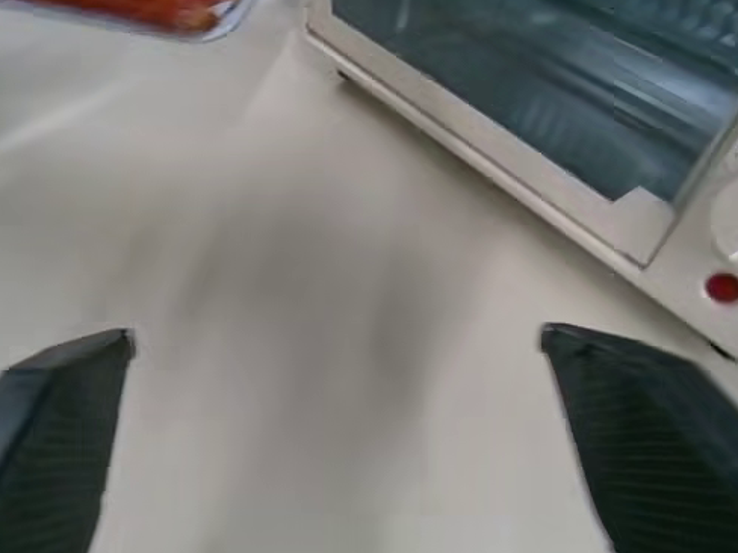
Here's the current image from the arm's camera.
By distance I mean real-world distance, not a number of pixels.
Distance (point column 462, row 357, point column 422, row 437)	4 centimetres
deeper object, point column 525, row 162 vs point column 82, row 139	Point column 82, row 139
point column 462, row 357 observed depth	25 centimetres
